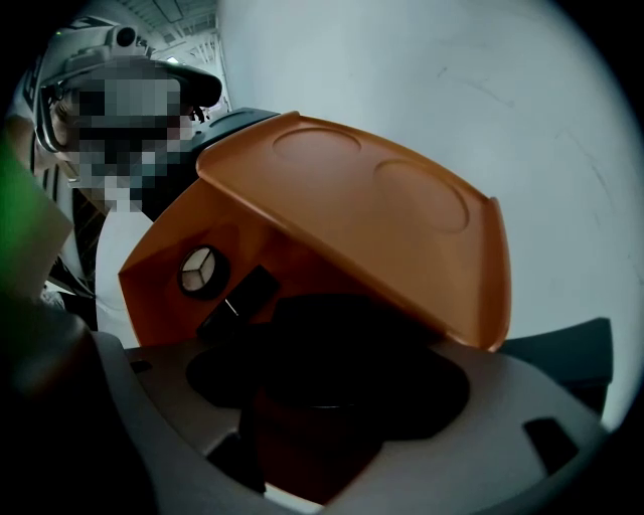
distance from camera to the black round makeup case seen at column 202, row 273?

The black round makeup case seen at column 202, row 273 lies at roughly 11.2 centimetres from the camera.

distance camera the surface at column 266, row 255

As far as I can tell, the surface at column 266, row 255 is 13.4 centimetres from the camera.

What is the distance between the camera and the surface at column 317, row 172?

Measured from the camera, the surface at column 317, row 172 is 9.9 centimetres away.

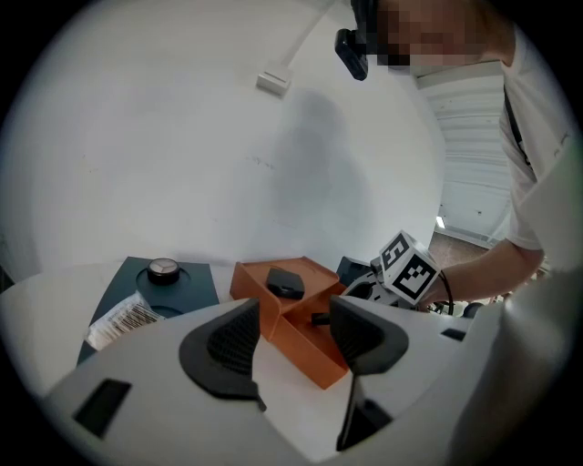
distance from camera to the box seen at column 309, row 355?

The box seen at column 309, row 355 lies at roughly 14.9 centimetres from the camera.

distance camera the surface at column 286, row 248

As far as I can tell, the surface at column 286, row 248 is 45.1 centimetres from the camera.

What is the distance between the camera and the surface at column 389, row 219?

Measured from the camera, the surface at column 389, row 219 is 66.2 centimetres away.

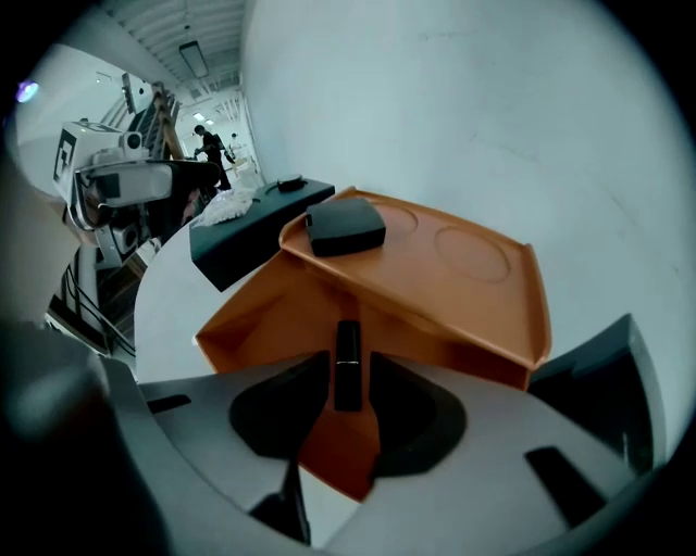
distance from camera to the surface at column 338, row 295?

The surface at column 338, row 295 lies at roughly 18.6 centimetres from the camera.

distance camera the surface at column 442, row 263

As far as I can tell, the surface at column 442, row 263 is 12.9 centimetres from the camera.

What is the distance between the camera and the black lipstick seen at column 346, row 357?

Measured from the camera, the black lipstick seen at column 346, row 357 is 12.5 centimetres away.

